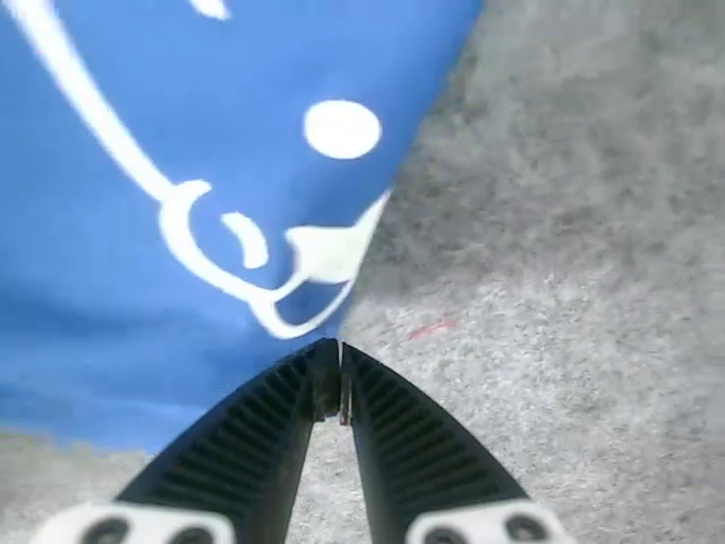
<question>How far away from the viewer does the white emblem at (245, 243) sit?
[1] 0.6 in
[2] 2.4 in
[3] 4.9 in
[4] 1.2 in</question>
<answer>3</answer>
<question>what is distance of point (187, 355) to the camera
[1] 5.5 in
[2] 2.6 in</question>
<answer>1</answer>
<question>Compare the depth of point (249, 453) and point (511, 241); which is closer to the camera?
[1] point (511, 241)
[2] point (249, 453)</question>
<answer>2</answer>
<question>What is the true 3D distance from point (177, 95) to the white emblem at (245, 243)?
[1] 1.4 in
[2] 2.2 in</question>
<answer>1</answer>
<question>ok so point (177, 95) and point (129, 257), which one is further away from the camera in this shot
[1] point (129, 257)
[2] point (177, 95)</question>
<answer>1</answer>
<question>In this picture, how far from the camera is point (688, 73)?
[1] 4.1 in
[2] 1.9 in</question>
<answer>1</answer>
